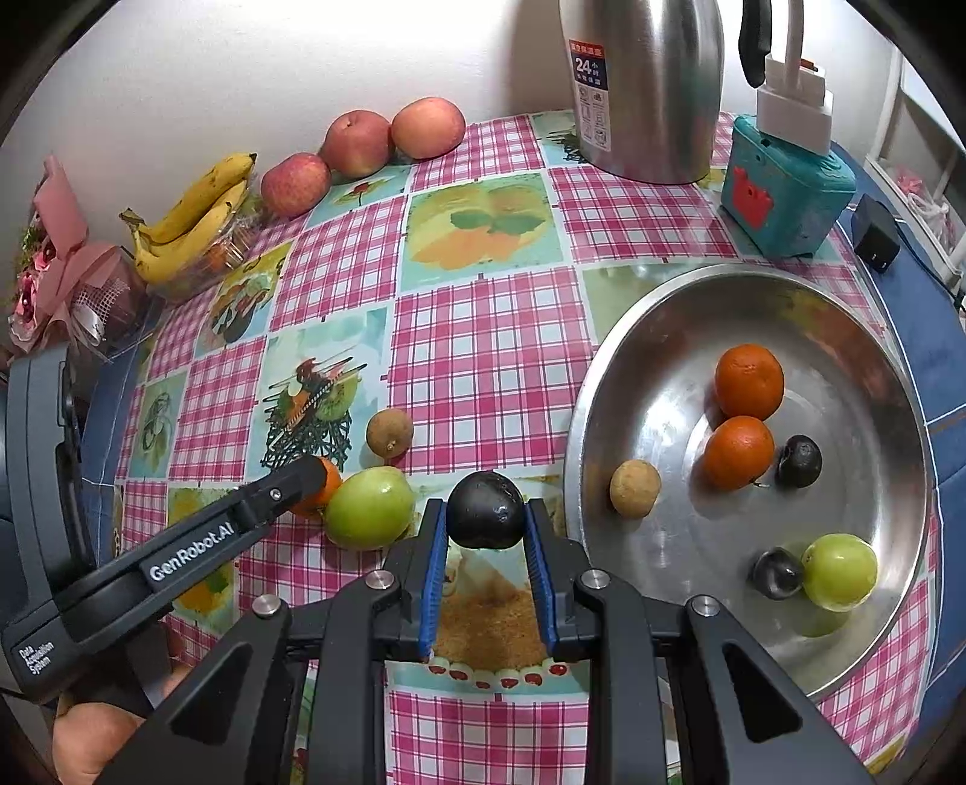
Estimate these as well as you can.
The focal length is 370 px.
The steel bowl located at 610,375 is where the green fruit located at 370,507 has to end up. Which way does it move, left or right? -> right
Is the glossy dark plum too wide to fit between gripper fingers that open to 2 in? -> no
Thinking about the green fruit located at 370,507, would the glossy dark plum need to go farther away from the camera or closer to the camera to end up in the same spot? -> farther
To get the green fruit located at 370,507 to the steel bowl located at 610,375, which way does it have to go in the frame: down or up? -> up
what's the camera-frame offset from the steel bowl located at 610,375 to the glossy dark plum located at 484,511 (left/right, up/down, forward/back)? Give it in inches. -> left by 2.3 in / down by 1.9 in / back by 2.0 in
